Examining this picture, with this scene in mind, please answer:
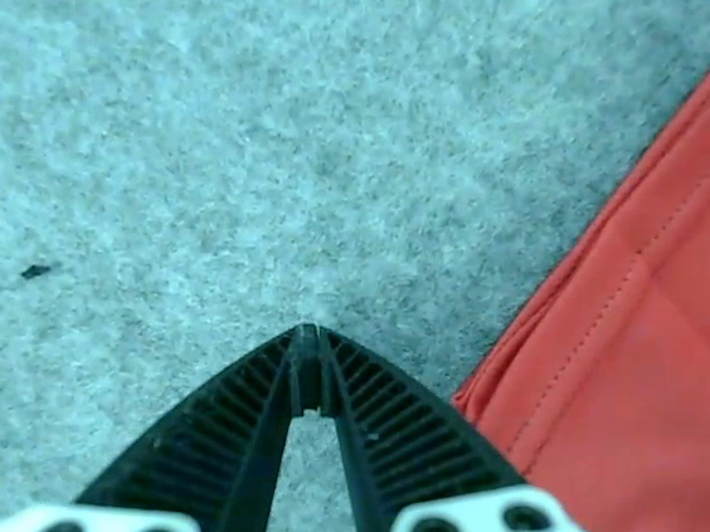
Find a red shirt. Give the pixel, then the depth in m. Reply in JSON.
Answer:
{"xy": [656, 356], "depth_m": 0.139}

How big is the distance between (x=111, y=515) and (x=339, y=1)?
99 mm

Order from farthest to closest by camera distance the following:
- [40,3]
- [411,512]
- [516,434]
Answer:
[516,434]
[40,3]
[411,512]

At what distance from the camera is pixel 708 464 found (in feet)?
0.477

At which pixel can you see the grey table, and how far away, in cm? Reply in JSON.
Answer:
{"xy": [204, 142], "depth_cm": 12.1}

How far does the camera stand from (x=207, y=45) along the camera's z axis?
116 millimetres

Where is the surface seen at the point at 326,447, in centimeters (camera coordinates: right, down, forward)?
(-0.7, 4.5, 14.2)

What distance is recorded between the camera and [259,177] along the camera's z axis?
12.4cm

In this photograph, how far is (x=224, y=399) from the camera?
0.102 meters

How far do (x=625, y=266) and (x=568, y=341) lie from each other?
21mm

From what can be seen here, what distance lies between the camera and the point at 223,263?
129 millimetres

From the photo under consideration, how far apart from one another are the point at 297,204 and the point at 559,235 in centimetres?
5.9

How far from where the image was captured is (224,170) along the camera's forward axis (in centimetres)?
12.3

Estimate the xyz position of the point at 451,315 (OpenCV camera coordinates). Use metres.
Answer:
(0.022, 0.011, 0.134)

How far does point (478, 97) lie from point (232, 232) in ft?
0.200

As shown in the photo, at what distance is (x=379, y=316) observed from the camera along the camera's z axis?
13.4 cm

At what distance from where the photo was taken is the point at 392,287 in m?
0.132

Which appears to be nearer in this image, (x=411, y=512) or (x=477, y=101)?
(x=411, y=512)

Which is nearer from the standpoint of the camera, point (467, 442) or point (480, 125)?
point (467, 442)
